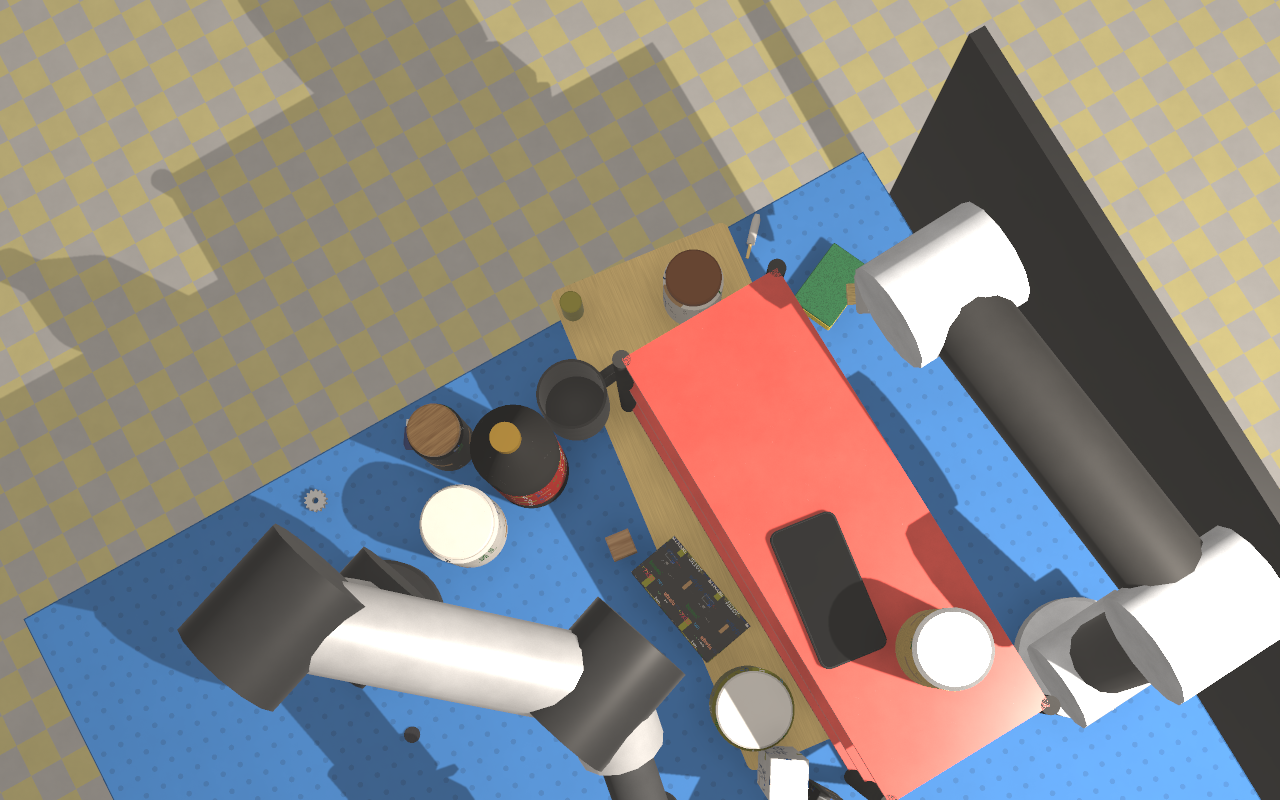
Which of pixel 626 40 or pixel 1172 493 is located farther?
pixel 626 40

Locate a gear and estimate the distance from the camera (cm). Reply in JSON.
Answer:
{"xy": [320, 500], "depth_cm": 181.2}

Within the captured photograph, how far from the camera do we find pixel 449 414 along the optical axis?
1693 millimetres

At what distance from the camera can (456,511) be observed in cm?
169.1

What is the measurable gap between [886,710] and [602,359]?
0.57 metres

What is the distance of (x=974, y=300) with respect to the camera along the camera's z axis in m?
1.32

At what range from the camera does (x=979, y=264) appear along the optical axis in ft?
4.31

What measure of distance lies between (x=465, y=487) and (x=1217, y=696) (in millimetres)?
1077

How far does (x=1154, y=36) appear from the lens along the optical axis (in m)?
2.52

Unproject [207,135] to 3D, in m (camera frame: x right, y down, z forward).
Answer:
(-0.705, -0.431, 2.526)

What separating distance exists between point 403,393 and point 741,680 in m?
0.99

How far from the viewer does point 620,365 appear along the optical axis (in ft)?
5.04

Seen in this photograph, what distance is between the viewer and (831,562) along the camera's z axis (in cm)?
149.5

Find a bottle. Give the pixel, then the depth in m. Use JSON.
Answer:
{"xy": [519, 456], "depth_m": 1.545}

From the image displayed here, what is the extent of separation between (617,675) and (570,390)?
0.59m

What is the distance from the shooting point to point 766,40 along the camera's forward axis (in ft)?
8.32

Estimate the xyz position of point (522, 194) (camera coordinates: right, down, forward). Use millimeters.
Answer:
(-190, -332, 2502)

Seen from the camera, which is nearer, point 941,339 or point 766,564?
point 941,339
